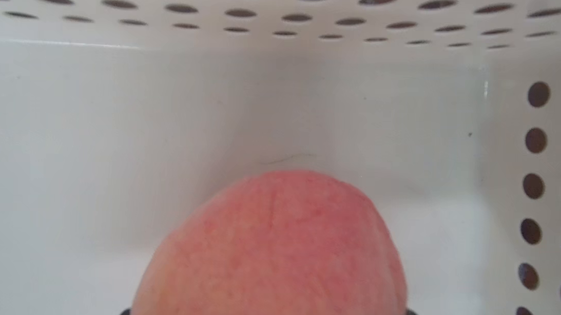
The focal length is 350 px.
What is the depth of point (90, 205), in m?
0.116
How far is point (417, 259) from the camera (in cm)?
13.3
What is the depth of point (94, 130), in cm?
11.5
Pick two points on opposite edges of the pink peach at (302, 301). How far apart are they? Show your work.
Physical size ~ 6.4 cm
Edges: (133, 301), (407, 301)
Size in the image = 407 - 133 = 274 px
